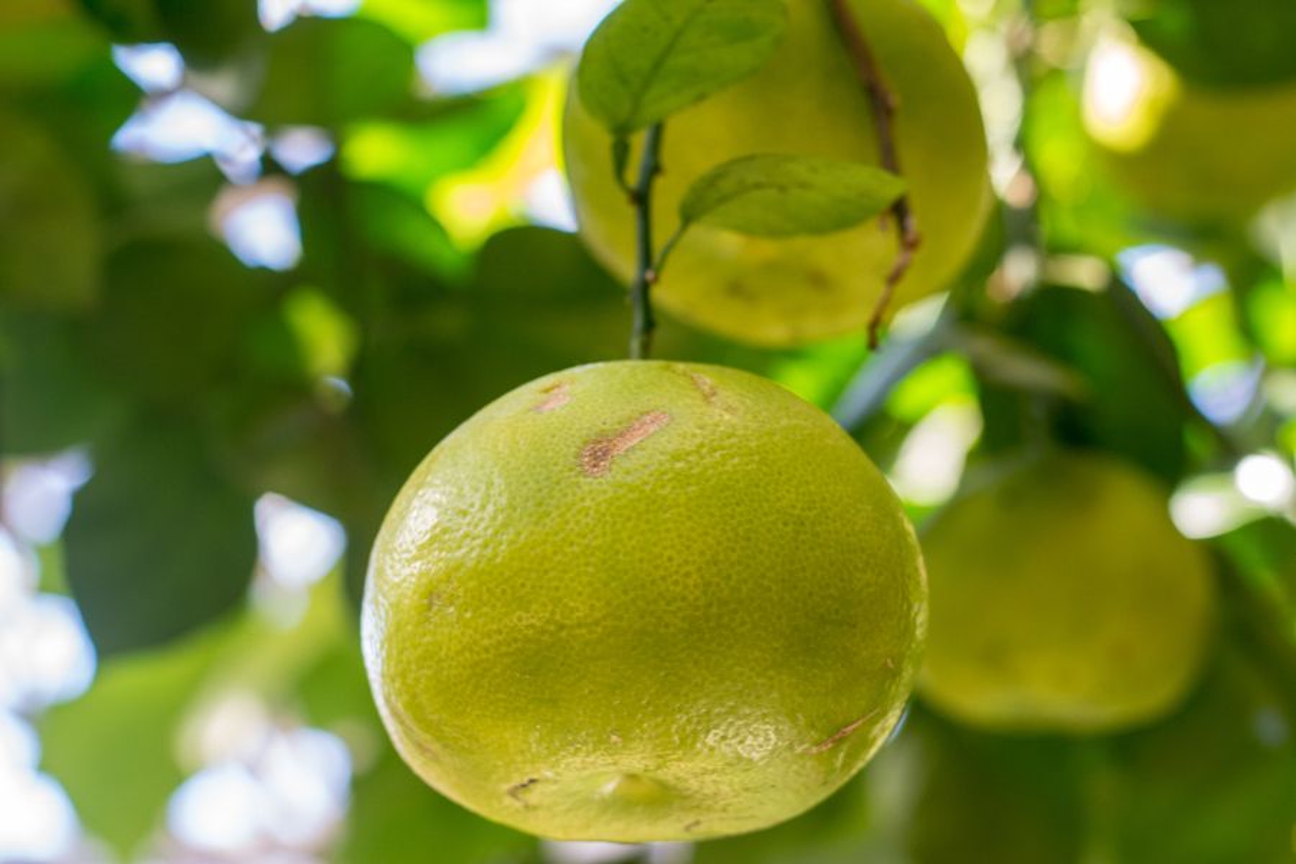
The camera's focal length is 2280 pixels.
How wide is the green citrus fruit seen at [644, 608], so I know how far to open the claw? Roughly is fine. 9 cm.
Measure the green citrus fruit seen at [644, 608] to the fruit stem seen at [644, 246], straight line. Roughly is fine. 9 cm.
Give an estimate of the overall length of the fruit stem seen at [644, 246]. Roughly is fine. 4 cm.
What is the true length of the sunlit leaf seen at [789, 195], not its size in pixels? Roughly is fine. 4 cm.
